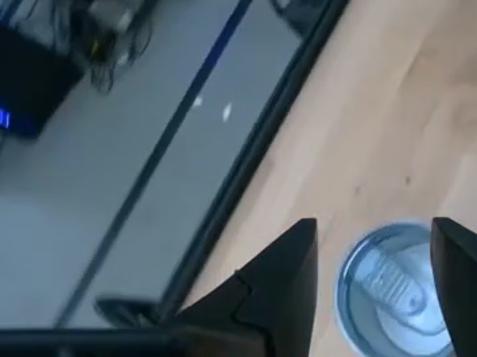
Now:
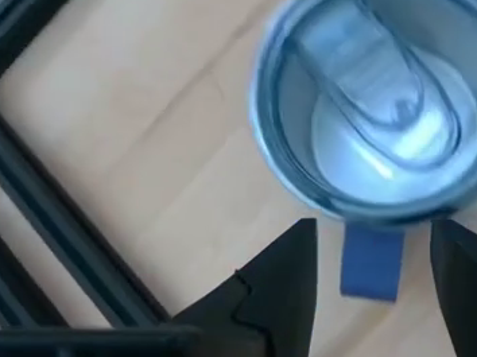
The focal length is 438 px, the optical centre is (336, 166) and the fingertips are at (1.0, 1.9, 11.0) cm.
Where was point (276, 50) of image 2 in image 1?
[342, 284]
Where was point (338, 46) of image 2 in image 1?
[373, 276]
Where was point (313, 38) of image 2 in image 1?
[359, 274]
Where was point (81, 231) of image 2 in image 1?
out of view
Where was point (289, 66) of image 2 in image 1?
[351, 291]
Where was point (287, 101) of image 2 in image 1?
[357, 311]
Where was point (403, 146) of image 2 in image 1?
[421, 323]
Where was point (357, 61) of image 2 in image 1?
[385, 282]
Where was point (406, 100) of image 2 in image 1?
[415, 297]
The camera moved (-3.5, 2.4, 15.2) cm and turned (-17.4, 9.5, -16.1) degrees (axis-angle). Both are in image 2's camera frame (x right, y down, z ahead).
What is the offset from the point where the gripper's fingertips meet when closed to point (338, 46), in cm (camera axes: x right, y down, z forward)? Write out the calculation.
Same point in image 1: (373, 276)
Lens distortion: small
Corrected for the turn = (373, 276) rotated by (17.4, -9.5, 16.1) degrees = (288, 138)
Disparity in y = 138 − 46 = 92 px
Pixels from centre = 138 − 166 = -28 px
Depth = (focal length × move down − pixels from centre × move ahead) / disparity = (438 × 2.4 − (-28) × 15.2) / 92 = (1051.2 − (-425.6)) / 92 = 1476.8 / 92 = 16.1 cm
Right of the camera = (x − centre x) × depth / focal length = (338 − 336) × 16.1 / 438 = 0.1 cm
Down from the camera = (y − centre y) × depth / focal length = (46 − 166) × 16.1 / 438 = -4.4 cm
From the fingertips = (right, down, depth) − fingertips = (0.1, -4.4, 16.1) − (1.0, 1.9, 11.0) = (-0.9, -6.3, 5.1) cm
Is that point where the fingertips would close? no
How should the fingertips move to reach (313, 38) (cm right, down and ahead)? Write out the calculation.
Same point in image 1: (359, 274)
Lens distortion: small
Corrected for the turn = (359, 274) rotated by (17.4, -9.5, 16.1) degrees = (275, 133)
Disparity in y = 133 − 38 = 95 px
Pixels from centre = 133 − 166 = -33 px
Depth = (focal length × move down − pixels from centre × move ahead) / disparity = (438 × 2.4 − (-33) × 15.2) / 95 = (1051.2 − (-501.6)) / 95 = 1552.8 / 95 = 16.3 cm
Right of the camera = (x − centre x) × depth / focal length = (313 − 336) × 16.3 / 438 = -0.9 cm
Down from the camera = (y − centre y) × depth / focal length = (38 − 166) × 16.3 / 438 = -4.8 cm
From the fingertips = (right, down, depth) − fingertips = (-0.9, -4.8, 16.3) − (1.0, 1.9, 11.0) = (-1.9, -6.7, 5.3) cm
Is that point where the fingertips would close? no
